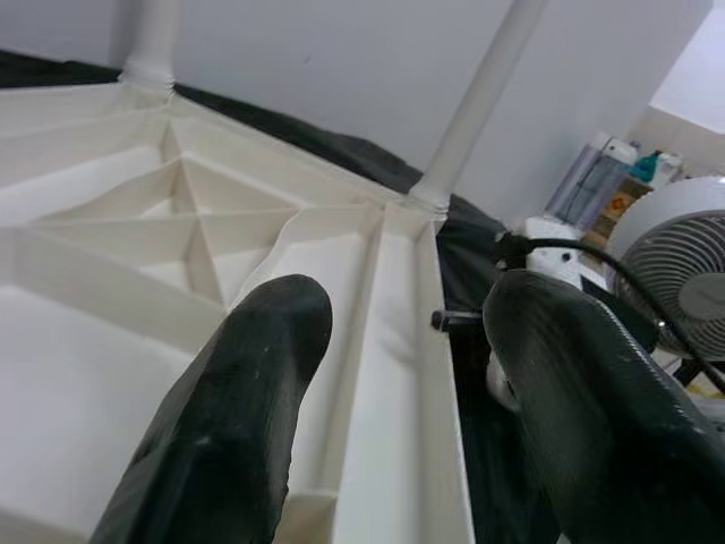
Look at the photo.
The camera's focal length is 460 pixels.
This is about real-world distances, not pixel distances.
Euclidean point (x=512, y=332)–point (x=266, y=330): 4.6 centimeters
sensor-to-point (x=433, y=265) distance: 34.0 centimeters
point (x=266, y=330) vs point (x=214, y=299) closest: Point (x=266, y=330)
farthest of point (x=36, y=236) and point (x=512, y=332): Point (x=36, y=236)
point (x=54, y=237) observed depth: 19.0 centimeters
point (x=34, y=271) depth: 18.4 centimeters
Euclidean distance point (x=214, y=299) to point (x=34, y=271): 7.1 centimeters
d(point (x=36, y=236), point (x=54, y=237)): 0.7 centimeters
